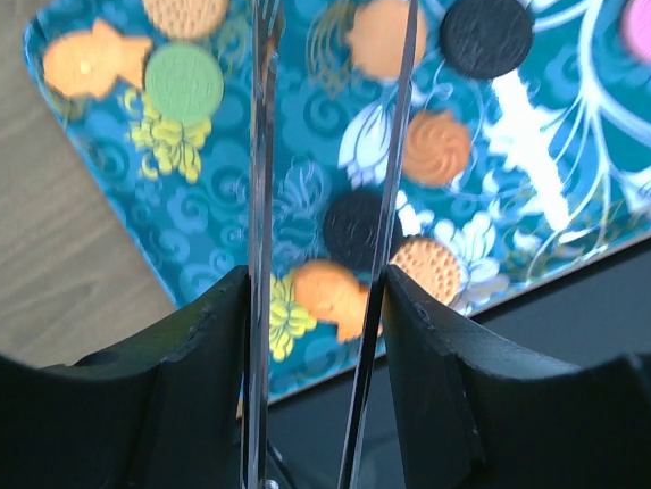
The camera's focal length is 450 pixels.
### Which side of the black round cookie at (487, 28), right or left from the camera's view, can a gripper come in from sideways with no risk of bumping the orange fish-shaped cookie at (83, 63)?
right

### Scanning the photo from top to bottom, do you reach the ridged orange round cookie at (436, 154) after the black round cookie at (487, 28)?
yes

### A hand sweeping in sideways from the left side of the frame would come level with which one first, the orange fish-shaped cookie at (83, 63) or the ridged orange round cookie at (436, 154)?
the orange fish-shaped cookie

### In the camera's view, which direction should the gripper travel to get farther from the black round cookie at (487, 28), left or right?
left

